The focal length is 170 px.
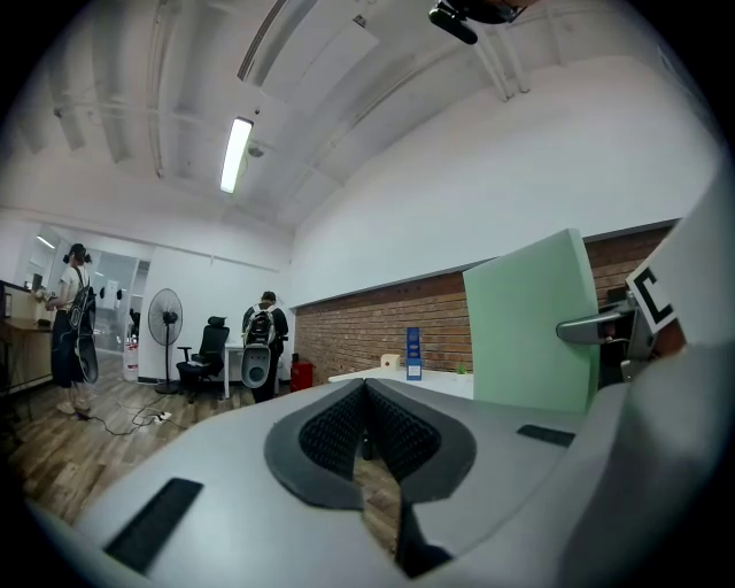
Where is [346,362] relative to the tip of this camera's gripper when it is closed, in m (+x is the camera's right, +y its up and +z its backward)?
(-0.241, -0.705, -1.765)

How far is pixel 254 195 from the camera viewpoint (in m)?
2.406

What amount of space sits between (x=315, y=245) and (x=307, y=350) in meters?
1.661

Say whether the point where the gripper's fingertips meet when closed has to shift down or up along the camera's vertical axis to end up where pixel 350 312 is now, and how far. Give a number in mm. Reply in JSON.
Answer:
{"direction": "down", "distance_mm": 148}

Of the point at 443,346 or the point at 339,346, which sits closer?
the point at 443,346

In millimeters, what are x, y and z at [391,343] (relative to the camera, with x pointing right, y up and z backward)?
(210, -428, -1477)

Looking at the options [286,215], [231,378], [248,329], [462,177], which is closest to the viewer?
[462,177]

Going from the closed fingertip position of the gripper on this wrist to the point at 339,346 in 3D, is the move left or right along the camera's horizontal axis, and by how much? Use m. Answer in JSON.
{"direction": "left", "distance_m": 0.336}

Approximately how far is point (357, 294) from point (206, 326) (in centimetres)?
240.7

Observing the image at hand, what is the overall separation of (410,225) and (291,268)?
2.650 m

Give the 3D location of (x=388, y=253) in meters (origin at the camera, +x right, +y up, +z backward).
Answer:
(0.186, 0.360, -1.455)

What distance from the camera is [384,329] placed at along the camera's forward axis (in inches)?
61.37

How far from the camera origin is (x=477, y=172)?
948 mm

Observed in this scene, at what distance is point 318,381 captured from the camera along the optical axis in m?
2.243

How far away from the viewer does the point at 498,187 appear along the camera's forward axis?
0.844 meters

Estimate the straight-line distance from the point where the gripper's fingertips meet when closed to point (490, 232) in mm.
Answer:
1151

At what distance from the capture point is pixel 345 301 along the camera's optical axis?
6.678 feet

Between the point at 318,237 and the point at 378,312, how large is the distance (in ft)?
5.270

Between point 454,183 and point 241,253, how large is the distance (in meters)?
3.293

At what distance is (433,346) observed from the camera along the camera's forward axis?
1199 millimetres

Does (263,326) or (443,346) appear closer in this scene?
(443,346)

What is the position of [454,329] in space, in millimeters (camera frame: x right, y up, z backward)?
(601, -234, -1112)

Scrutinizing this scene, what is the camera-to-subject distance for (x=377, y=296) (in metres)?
1.680

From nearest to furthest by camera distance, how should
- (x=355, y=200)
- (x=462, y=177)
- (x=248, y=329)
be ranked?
(x=462, y=177), (x=248, y=329), (x=355, y=200)

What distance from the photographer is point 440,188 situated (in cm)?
115.6

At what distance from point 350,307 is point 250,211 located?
9.085ft

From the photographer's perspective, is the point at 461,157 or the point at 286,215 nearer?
the point at 461,157
